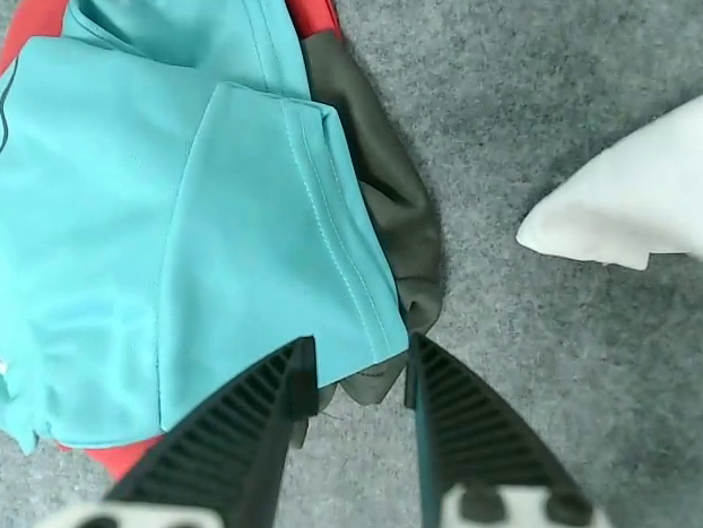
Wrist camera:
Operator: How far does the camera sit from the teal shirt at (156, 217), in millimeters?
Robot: roughly 181 millimeters
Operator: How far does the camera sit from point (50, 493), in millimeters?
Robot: roughly 281 millimeters
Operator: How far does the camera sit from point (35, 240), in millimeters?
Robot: roughly 187 millimeters
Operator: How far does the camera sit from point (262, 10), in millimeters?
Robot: roughly 214 millimeters
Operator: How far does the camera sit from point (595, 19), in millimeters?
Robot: roughly 228 millimeters
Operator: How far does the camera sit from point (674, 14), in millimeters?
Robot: roughly 225 millimeters
